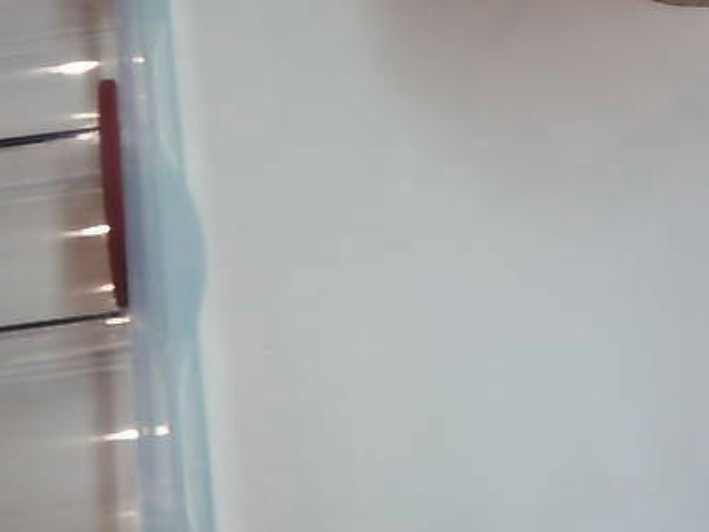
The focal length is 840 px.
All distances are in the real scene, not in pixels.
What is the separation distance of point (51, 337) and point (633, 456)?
10.6cm

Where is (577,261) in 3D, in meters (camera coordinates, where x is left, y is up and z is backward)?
(-0.043, 0.001, -0.168)

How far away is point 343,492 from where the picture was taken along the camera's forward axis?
0.143 metres

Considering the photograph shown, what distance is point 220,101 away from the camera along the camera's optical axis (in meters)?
0.185

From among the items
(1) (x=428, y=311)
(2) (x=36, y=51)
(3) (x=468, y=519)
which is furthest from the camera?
(2) (x=36, y=51)

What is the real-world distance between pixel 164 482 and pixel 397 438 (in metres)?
0.041

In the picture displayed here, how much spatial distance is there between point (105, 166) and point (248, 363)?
0.054 metres

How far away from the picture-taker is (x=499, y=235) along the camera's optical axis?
171 mm

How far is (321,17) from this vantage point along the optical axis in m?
0.200

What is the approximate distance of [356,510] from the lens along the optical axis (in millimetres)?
141

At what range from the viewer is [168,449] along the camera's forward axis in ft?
0.473

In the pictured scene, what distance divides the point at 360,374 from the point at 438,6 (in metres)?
0.095

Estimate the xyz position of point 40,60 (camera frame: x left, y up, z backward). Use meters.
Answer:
(0.071, 0.046, -0.190)

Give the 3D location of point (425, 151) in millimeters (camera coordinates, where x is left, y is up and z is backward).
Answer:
(-15, 24, -181)

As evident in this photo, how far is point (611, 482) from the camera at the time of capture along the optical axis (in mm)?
146

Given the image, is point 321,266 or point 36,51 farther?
point 36,51

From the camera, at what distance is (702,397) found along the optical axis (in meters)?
0.154

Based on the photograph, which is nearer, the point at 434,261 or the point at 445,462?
the point at 445,462

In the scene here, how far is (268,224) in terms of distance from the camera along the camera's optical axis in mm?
170

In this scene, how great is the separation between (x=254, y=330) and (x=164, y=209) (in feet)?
0.110

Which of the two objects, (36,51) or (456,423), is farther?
(36,51)

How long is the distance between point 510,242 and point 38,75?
10.9 cm

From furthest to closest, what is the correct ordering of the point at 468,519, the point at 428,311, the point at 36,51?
1. the point at 36,51
2. the point at 428,311
3. the point at 468,519
